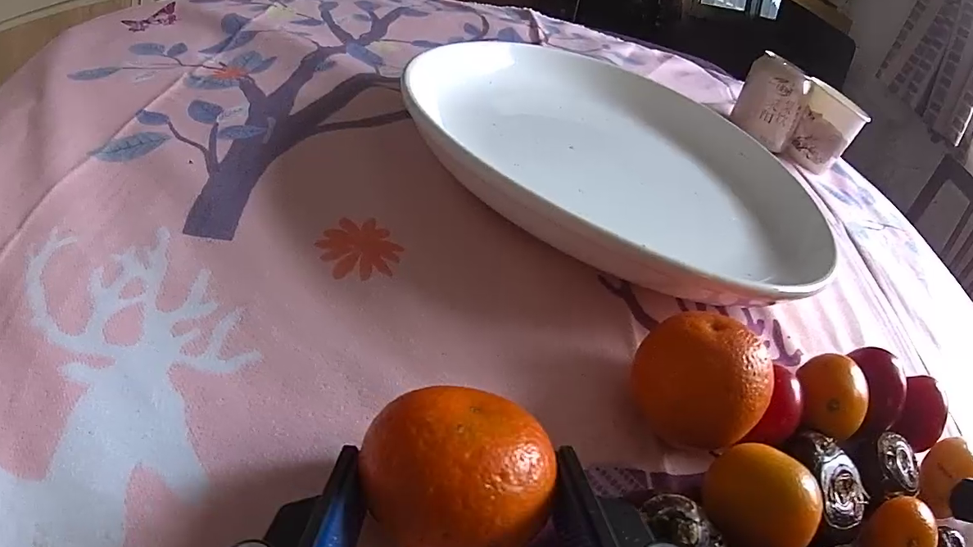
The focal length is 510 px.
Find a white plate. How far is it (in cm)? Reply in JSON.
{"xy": [618, 183], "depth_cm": 25.3}
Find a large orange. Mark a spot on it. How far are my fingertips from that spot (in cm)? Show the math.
Where the fingertips would meet: pixel (455, 467), depth ~ 13.1 cm
Large orange: pixel (459, 477), depth ~ 9.5 cm
Forward = object depth - fingertip depth = 9.5 - 13.1 = -3.6 cm
Right of the fingertips ~ 0.1 cm
Down from the fingertips ~ -0.7 cm
Distance = sqrt(forward**2 + right**2 + down**2) = sqrt((-3.6)**2 + 0.1**2 + (-0.7)**2) = 3.7 cm
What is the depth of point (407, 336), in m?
0.16
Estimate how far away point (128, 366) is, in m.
0.13
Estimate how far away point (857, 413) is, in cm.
14.5
